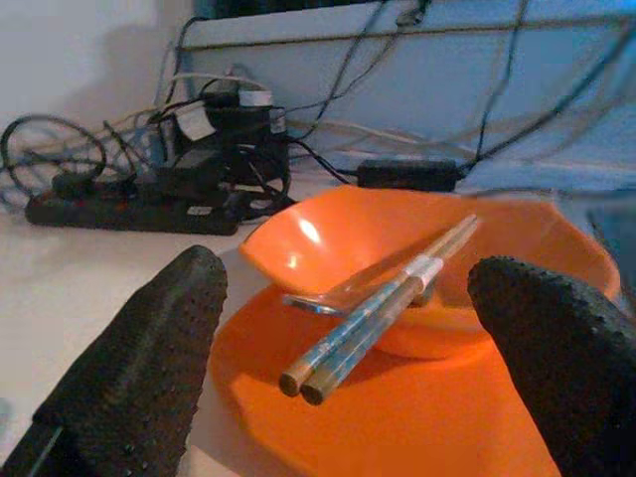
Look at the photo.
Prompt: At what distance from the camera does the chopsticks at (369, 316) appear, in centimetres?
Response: 13.6

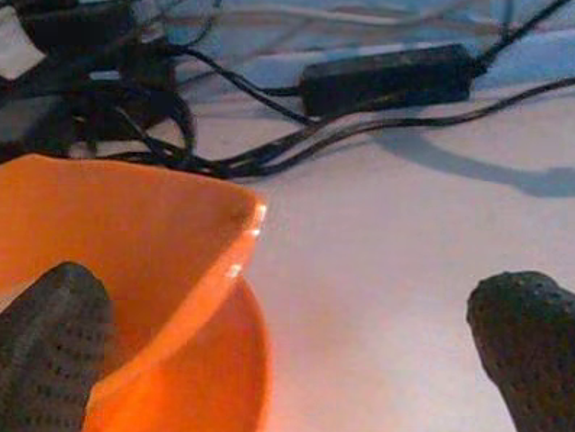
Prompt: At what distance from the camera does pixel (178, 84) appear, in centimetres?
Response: 54.2

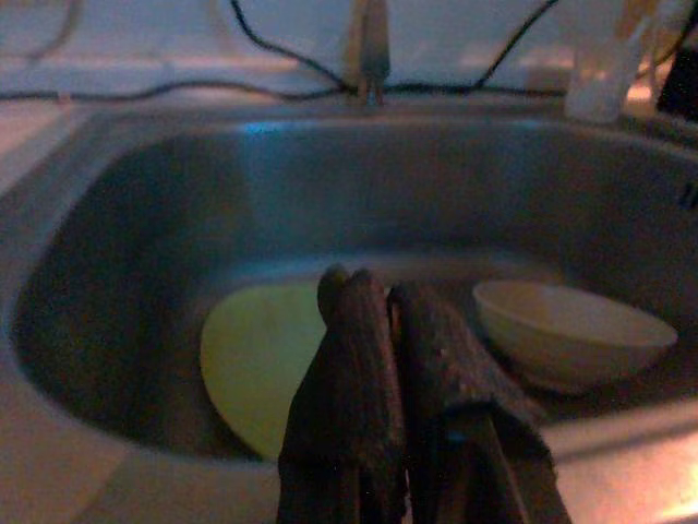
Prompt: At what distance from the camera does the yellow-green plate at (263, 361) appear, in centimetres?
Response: 35.5

